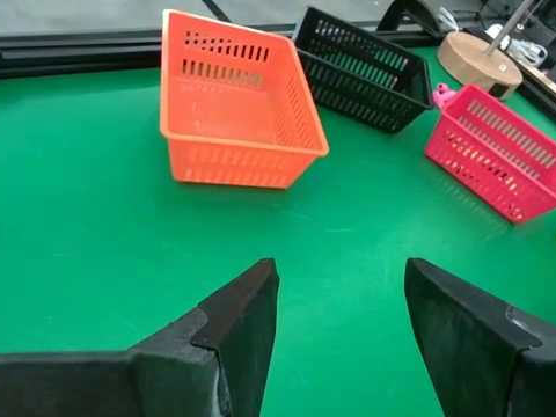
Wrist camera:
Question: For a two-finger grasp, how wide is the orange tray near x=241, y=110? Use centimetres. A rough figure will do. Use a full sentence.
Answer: The width across the orange tray near x=241, y=110 works out to 12cm.

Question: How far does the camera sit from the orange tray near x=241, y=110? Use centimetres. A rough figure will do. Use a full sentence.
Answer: Relative to the camera, the orange tray near x=241, y=110 sits at a depth of 35cm.

